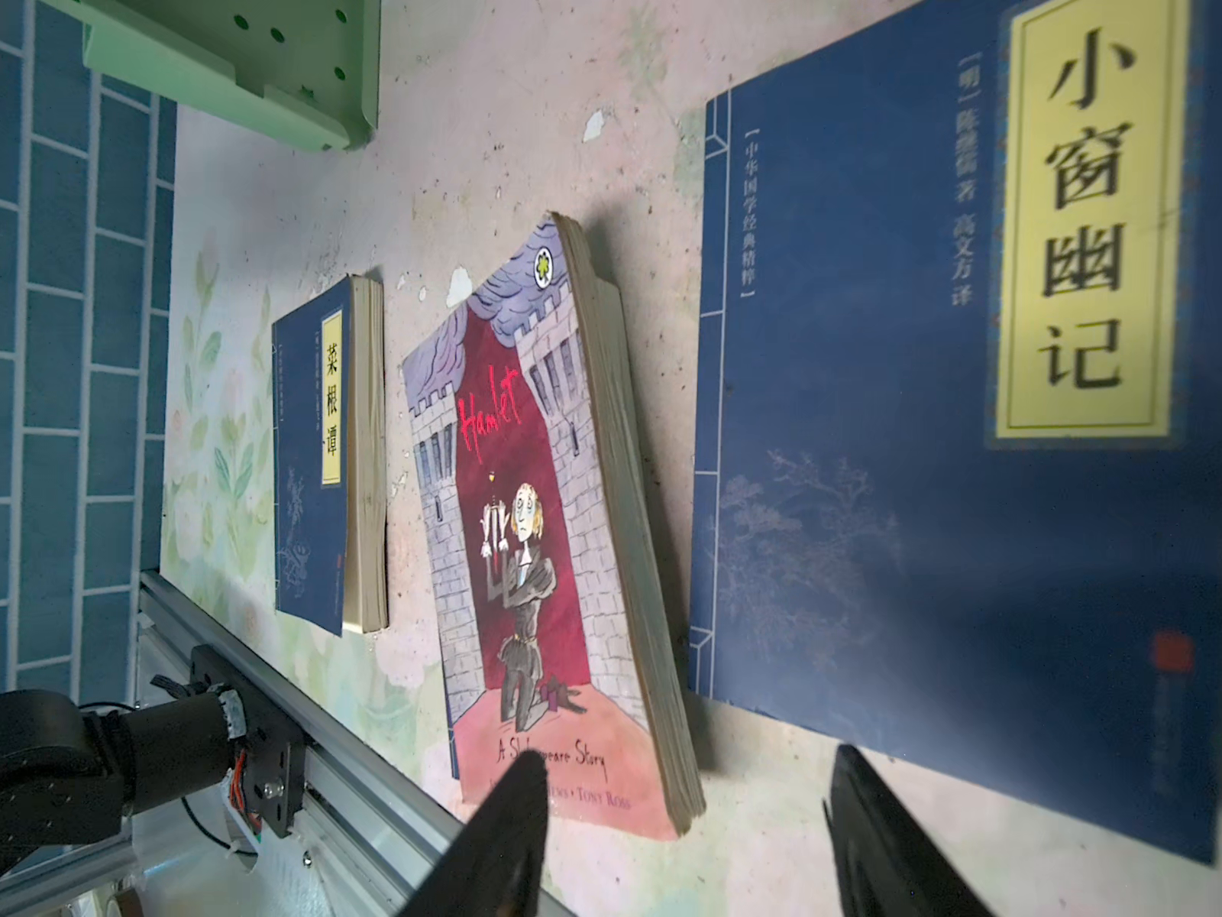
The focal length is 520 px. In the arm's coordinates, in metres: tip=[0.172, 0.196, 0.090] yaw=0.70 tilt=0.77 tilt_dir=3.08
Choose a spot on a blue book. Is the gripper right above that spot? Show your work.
Blue book: pixel (328, 335)
Going straight down, the gripper lands at: (808, 673)
Error right in the image ≈ -0.284 m
Error up in the image ≈ 0.137 m
Image right, in the arm's axes = (cos(yaw), sin(yaw)) = (cos(0.70), sin(0.70)) = (0.765, 0.644)
Image up, in the arm's axes = (-sin(yaw), cos(yaw)) = (-0.644, 0.765)
Move = error right × image right + error up × image up = -0.284 × (0.765, 0.644) + 0.137 × (-0.644, 0.765) = (-0.305, -0.078) m
Goal = tip + move = (0.172, 0.196) + (-0.305, -0.078) = (-0.133, 0.118) m
Distance to move = √((-0.305)² + (-0.078)²) = 0.315 m
Lined up (within 0.02 m)? 0.315 ≥ 0.02, so no
